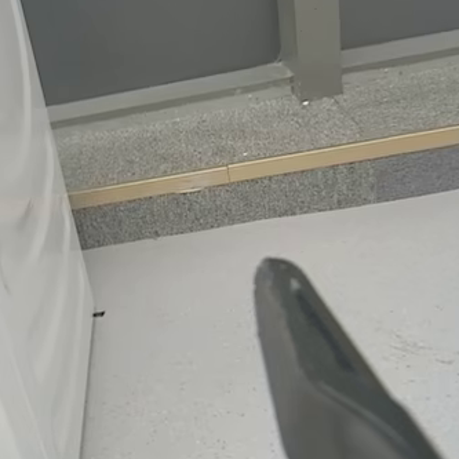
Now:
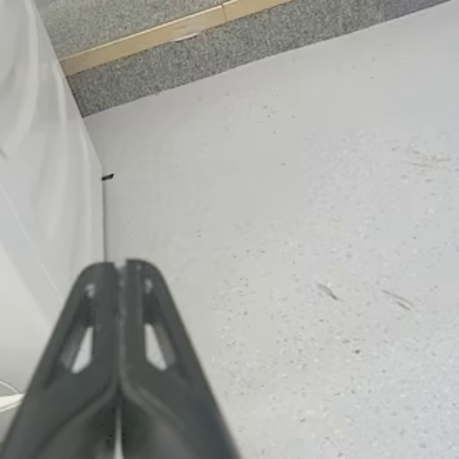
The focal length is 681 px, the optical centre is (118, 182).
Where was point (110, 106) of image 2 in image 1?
[110, 244]
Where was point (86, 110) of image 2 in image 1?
[86, 244]
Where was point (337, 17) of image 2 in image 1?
[332, 192]
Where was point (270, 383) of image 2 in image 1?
out of view
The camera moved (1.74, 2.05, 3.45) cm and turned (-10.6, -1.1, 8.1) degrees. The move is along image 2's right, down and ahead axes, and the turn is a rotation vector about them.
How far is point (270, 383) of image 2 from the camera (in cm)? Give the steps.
Same point in image 1: out of view, so can't triangulate
Estimated depth ~ 63.4 cm
